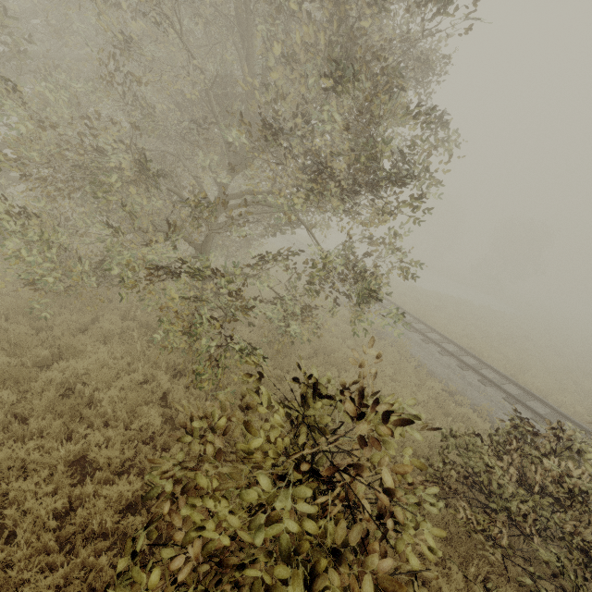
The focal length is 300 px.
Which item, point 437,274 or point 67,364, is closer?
point 67,364

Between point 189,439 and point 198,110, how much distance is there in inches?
329

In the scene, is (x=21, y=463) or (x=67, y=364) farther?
(x=67, y=364)

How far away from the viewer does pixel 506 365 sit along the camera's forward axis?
48.0ft

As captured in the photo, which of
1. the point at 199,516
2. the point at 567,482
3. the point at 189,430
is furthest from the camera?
the point at 567,482

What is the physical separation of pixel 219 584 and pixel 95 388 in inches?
215

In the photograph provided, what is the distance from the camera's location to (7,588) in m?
3.42

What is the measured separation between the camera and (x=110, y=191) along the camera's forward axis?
5430mm

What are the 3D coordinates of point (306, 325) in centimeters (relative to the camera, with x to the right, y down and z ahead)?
(30, 83, 841)

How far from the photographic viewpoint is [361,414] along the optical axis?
2537 millimetres

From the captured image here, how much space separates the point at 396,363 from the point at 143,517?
9761 millimetres

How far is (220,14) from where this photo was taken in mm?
6559

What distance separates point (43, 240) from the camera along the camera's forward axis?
548cm

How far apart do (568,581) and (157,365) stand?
8424 mm

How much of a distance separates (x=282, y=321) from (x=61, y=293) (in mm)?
5853

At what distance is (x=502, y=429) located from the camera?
566 cm

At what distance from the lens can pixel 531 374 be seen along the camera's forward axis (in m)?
16.0

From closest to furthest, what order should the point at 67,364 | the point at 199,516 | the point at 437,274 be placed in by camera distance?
the point at 199,516 → the point at 67,364 → the point at 437,274

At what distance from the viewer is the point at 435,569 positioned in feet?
16.0

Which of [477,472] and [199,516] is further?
[477,472]
